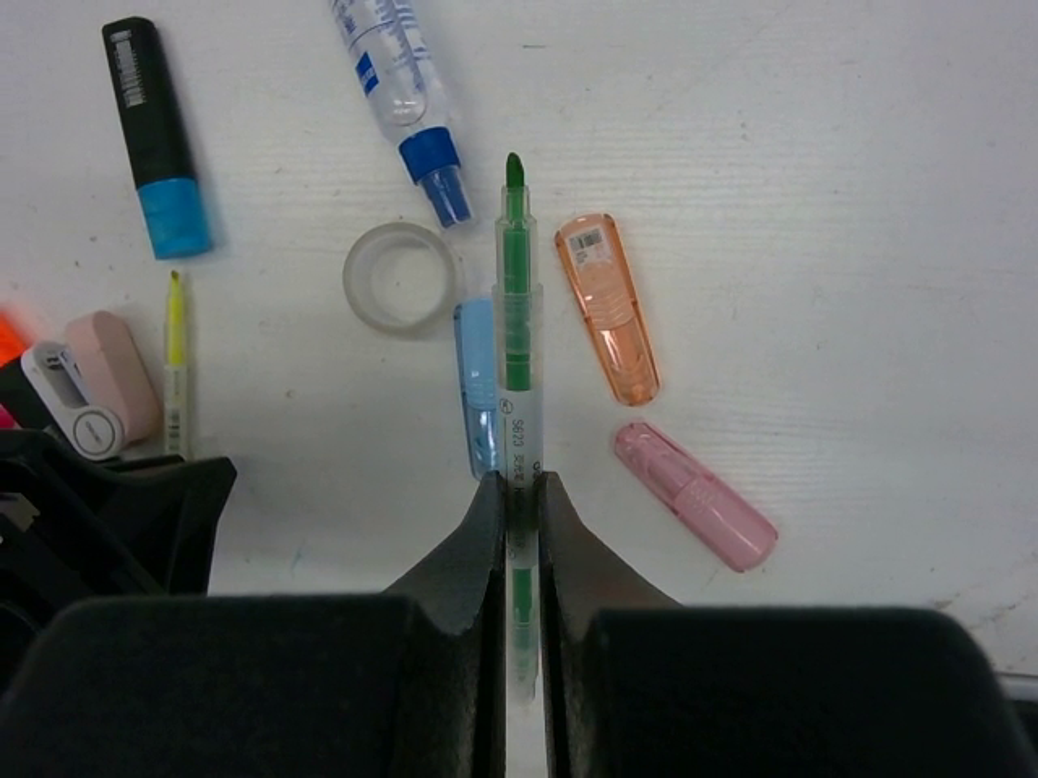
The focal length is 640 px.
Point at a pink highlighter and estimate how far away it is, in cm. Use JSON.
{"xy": [722, 519], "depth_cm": 28.3}
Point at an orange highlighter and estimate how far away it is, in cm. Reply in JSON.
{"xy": [589, 243], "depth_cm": 27.1}
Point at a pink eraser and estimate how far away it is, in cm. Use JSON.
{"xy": [99, 339], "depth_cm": 29.2}
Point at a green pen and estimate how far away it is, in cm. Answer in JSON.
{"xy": [516, 292], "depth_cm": 12.4}
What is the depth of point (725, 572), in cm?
29.9
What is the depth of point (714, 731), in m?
0.030
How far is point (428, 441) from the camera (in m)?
0.305
